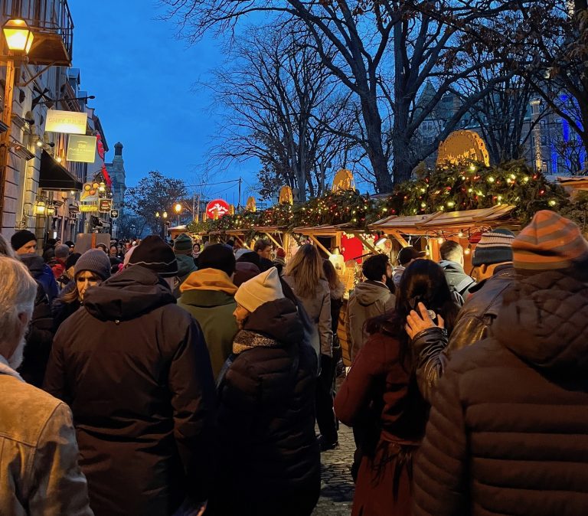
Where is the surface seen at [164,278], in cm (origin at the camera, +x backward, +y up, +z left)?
(-325, -13, 83)

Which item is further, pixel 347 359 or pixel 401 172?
pixel 401 172

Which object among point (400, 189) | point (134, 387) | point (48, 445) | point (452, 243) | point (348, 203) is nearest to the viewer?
point (48, 445)

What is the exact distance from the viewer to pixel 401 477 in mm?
2637

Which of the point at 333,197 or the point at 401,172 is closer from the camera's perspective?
the point at 333,197

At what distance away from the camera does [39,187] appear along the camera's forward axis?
66.1ft

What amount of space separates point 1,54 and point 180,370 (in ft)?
46.6

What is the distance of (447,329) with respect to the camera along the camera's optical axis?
2787mm

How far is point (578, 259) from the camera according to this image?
5.57ft

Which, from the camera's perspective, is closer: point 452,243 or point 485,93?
point 452,243

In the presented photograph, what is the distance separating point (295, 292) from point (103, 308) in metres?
3.45

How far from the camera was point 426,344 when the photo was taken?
94.8 inches

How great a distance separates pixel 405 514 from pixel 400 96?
51.0 ft

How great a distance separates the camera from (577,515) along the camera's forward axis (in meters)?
1.56

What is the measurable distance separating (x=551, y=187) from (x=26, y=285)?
6.47 metres

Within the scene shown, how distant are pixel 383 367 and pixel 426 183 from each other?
6.46 m

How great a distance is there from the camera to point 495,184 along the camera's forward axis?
7.01 m

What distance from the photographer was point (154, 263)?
2.99 m

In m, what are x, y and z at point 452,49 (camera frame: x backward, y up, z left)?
(-11.80, 4.85, -3.69)

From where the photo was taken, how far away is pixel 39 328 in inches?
144

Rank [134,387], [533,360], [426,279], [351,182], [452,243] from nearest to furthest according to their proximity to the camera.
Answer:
[533,360]
[134,387]
[426,279]
[452,243]
[351,182]

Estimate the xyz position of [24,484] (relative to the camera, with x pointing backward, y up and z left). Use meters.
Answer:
(-1.28, -0.57, 0.68)

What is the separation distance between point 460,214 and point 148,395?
18.6 ft
